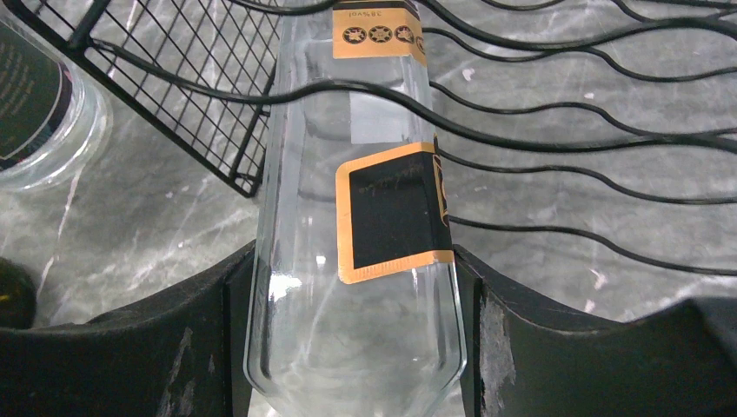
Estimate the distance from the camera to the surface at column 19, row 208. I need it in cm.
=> 24.6 centimeters
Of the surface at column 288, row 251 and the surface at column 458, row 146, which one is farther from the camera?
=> The surface at column 458, row 146
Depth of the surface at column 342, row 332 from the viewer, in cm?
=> 10.8 centimeters
